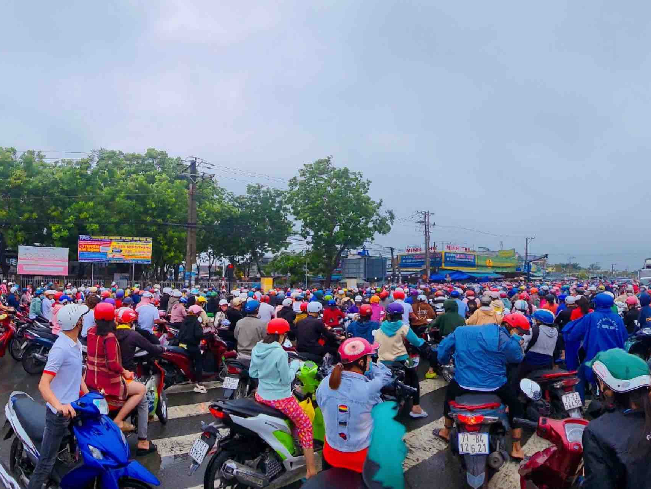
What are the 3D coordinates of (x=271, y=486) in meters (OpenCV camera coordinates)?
(-0.49, 2.17, 4.89)

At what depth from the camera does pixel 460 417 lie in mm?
4866

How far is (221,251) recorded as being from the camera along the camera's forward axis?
41437 mm

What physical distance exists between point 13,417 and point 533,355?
19.1 feet

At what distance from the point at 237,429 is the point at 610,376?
283 cm

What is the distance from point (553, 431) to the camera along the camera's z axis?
12.9 feet

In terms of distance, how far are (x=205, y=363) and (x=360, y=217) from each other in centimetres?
2524

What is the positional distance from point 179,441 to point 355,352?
12.1 ft

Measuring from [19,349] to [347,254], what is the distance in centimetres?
3280

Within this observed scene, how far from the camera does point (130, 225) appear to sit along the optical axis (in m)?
31.2

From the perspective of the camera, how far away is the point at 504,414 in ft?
16.6

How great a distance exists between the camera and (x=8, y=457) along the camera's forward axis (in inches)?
229

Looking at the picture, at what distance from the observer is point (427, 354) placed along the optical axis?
25.7 feet

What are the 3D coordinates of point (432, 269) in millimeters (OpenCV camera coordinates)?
(11304, 2666, 58207)

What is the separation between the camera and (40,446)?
4.02 metres

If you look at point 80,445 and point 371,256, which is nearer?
point 80,445

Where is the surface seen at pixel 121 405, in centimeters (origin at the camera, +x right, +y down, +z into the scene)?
(-213, 167, 563)

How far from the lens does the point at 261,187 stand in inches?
1628

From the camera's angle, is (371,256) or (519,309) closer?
(519,309)

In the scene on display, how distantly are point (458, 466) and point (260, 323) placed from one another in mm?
3537

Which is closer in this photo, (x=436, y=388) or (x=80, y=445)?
(x=80, y=445)

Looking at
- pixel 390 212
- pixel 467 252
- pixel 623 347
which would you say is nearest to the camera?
pixel 623 347

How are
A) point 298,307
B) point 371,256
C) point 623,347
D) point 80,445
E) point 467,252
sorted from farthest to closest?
point 467,252 → point 371,256 → point 298,307 → point 623,347 → point 80,445
